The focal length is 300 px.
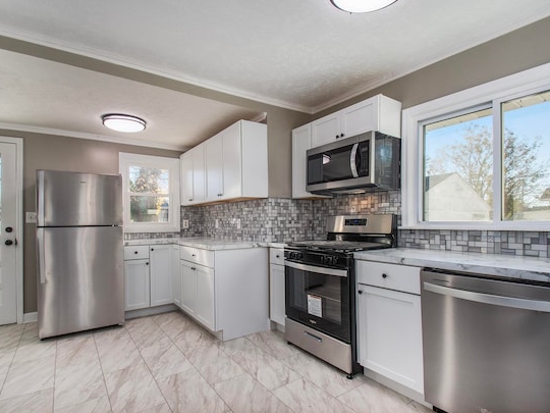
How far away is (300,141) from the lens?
124 inches

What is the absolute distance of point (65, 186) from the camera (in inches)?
114

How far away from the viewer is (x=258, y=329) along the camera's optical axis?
293cm

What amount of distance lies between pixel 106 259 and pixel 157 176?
1.44 metres

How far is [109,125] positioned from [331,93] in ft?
7.52

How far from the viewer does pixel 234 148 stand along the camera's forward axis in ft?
10.0

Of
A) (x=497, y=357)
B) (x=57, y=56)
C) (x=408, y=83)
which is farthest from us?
(x=408, y=83)

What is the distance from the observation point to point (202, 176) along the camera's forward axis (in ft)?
12.1

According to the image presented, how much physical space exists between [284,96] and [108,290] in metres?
2.69

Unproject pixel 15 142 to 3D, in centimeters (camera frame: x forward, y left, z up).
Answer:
(332, 291, 72)

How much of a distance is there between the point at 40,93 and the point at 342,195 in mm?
2854

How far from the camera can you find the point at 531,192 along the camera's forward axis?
1942 millimetres

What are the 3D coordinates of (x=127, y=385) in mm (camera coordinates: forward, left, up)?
(2028, 1002, -1218)

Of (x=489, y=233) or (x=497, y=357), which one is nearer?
(x=497, y=357)

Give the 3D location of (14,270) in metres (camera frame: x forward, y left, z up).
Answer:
(3.29, 2.90, -0.72)

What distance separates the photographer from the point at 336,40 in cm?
211

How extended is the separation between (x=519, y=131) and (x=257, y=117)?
7.12 feet

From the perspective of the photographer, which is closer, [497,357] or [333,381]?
[497,357]

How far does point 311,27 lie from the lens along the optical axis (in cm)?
196

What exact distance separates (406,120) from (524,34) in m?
0.83

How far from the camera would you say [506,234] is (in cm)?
199

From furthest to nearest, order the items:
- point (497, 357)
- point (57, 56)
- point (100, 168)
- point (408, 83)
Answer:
point (100, 168) → point (408, 83) → point (57, 56) → point (497, 357)
